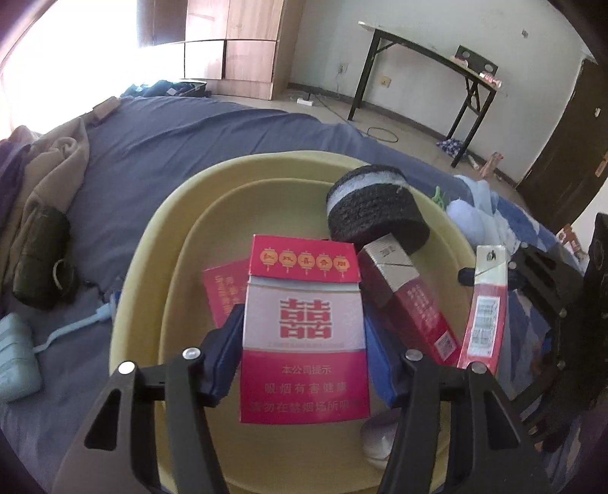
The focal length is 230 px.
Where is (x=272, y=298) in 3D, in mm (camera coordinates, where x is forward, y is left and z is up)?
(93, 11, -18)

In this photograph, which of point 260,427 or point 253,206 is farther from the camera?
point 253,206

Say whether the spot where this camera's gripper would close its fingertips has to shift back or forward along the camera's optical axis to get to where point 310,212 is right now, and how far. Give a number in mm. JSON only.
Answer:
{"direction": "forward", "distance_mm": 42}

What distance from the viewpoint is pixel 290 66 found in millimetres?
1423

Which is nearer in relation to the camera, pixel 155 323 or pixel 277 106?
pixel 155 323

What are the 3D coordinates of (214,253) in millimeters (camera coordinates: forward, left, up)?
(140, 54, 0)

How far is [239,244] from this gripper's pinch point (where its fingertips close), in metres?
0.060

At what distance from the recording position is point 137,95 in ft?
3.269

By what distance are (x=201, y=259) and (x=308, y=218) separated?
8.0cm

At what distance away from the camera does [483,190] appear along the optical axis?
9.92 inches

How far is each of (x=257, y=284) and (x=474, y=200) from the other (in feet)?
0.981

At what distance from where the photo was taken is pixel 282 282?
9.6 cm

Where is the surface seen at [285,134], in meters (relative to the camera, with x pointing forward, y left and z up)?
(0.246, 0.018, 0.135)

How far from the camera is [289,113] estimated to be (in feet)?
0.903

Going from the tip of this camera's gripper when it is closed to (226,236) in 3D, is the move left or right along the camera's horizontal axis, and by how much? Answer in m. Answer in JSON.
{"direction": "left", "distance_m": 0.048}

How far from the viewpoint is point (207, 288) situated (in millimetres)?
119

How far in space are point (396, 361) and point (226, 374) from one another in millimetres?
58

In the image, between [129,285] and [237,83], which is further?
[237,83]

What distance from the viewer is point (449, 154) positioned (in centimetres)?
145.0

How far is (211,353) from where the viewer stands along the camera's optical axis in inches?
2.86

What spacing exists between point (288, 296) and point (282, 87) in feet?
6.238

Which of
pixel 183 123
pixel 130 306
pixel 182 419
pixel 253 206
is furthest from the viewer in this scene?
pixel 183 123

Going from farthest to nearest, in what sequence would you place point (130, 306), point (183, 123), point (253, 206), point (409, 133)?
1. point (409, 133)
2. point (183, 123)
3. point (253, 206)
4. point (130, 306)

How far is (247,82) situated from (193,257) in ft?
5.502

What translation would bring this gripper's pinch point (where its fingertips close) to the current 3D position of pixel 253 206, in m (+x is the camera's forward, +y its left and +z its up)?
(0.028, 0.032, 0.066)

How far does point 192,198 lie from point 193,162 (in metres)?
0.093

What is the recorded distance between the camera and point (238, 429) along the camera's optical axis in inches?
3.85
